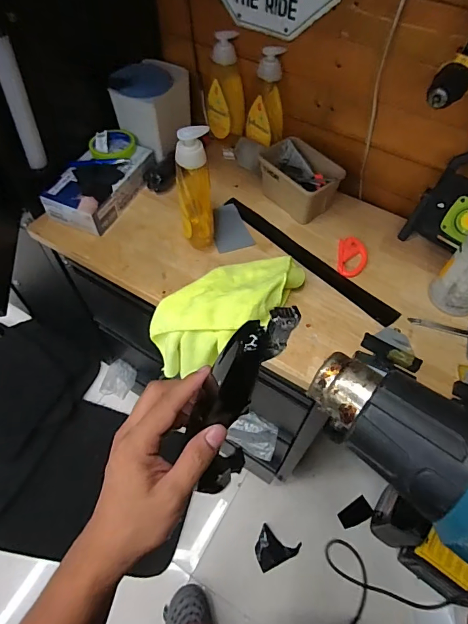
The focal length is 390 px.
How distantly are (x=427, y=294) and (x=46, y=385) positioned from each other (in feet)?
4.422

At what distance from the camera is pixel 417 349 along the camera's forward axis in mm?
677

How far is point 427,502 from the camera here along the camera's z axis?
0.194 m

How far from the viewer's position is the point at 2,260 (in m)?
0.683

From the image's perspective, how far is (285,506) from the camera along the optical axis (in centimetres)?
124.0

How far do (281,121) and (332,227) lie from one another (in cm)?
26.3

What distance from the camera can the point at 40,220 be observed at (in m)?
0.796

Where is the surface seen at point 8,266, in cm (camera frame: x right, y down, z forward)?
(-39.2, -8.0, 70.3)

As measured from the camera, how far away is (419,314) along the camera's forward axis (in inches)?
28.14

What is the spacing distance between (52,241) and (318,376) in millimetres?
719

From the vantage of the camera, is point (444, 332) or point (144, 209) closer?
point (444, 332)

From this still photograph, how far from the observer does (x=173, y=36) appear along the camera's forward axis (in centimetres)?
82.0

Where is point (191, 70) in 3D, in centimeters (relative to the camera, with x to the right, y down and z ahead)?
(-9.3, -53.7, 86.2)

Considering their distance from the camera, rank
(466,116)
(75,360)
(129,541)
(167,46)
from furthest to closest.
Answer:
(75,360)
(167,46)
(466,116)
(129,541)

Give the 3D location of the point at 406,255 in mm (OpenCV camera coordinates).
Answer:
(344, -114, 765)

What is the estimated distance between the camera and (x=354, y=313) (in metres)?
0.710

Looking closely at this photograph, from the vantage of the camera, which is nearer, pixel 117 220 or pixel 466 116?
pixel 466 116

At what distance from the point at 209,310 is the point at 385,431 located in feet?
1.617

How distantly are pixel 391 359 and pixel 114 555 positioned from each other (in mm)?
372

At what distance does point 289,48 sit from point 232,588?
139.1 cm

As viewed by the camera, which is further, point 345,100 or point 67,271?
point 67,271

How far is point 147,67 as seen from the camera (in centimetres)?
79.0

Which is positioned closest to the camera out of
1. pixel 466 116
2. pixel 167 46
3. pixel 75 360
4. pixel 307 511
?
pixel 466 116
